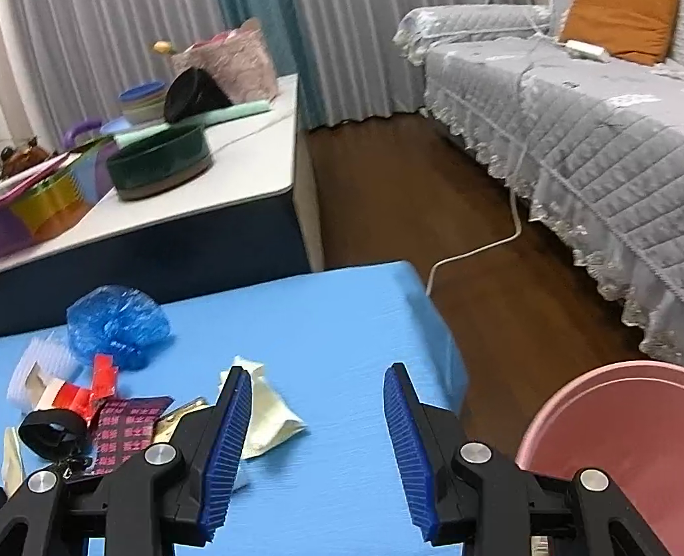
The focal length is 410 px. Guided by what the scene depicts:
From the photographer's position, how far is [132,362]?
0.35 meters

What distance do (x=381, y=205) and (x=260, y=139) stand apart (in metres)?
0.73

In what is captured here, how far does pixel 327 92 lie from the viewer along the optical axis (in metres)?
2.01

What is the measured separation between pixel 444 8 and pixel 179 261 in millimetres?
1612

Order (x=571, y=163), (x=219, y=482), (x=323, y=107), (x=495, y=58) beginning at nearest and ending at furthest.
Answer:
(x=219, y=482) < (x=571, y=163) < (x=495, y=58) < (x=323, y=107)

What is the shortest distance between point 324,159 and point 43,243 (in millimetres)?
1411

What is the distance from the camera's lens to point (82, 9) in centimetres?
153.2

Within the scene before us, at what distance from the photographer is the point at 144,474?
0.07 m

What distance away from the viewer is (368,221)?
3.895 ft

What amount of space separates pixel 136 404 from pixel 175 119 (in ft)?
2.11

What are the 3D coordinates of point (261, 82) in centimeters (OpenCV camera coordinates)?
(-17.8, -44.4, 83.7)

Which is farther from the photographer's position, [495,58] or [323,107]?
[323,107]

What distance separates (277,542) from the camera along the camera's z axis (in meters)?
0.21

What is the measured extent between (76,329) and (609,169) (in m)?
0.78

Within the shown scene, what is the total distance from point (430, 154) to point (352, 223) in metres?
0.58

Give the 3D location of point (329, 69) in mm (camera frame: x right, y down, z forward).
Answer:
(-56, -1093, 1948)

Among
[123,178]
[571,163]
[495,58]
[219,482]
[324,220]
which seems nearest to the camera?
[219,482]

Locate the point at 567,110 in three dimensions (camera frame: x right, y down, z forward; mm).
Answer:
(431, -314, 643)

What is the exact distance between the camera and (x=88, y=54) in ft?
5.54

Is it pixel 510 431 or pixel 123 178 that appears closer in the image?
pixel 123 178

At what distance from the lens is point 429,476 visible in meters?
0.07

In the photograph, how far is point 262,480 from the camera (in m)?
0.24

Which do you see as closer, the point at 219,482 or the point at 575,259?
the point at 219,482
